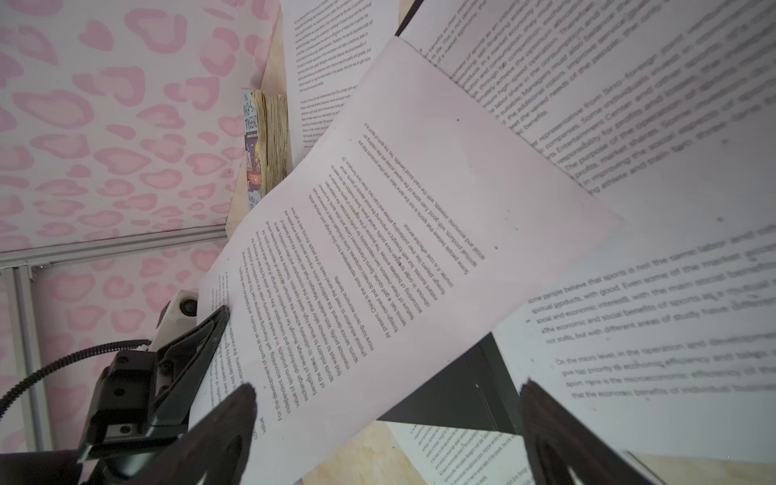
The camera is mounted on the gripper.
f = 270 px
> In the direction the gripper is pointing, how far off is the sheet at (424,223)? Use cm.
12 cm
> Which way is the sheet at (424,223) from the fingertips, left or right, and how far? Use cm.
right: 3 cm
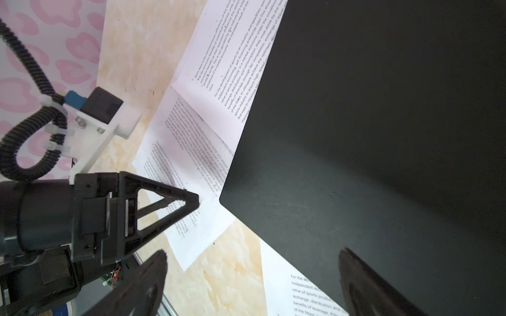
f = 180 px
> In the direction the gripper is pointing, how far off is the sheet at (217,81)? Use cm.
18 cm
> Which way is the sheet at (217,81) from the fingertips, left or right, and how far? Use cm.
left: 4 cm
